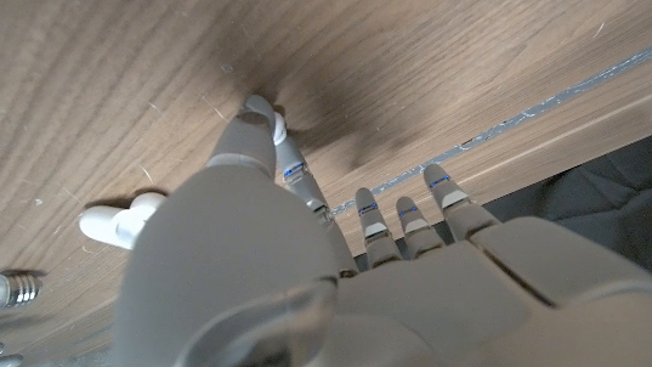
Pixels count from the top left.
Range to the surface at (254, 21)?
4.2 in

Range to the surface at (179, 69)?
4.6 in

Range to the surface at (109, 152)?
5.8 in

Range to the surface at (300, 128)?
6.6 in

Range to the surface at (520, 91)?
7.5 in

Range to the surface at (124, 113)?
5.1 in

